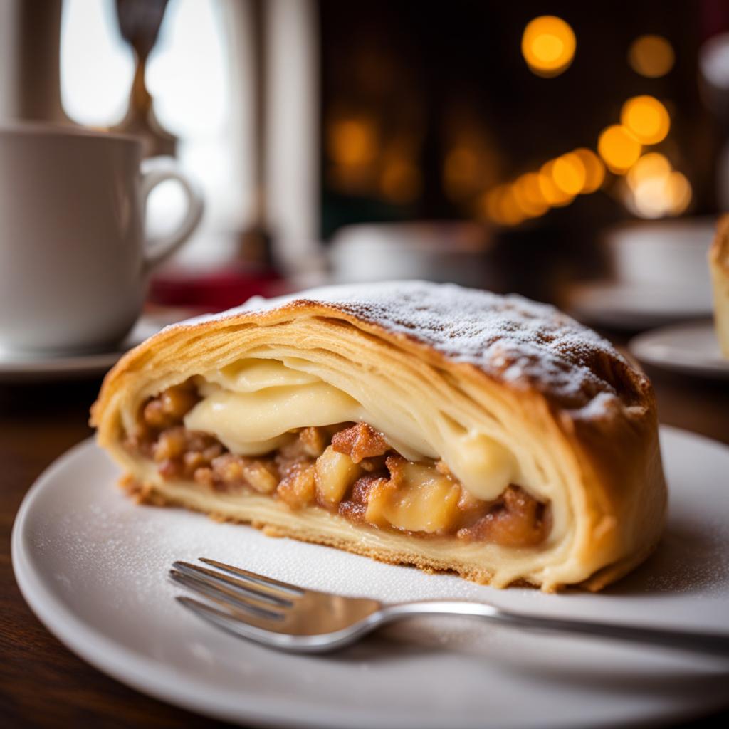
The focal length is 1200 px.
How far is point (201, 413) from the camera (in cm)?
27.6
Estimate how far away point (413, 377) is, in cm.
24.5
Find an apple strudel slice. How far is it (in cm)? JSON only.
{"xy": [402, 431], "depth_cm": 25.3}
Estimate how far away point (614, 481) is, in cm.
23.2
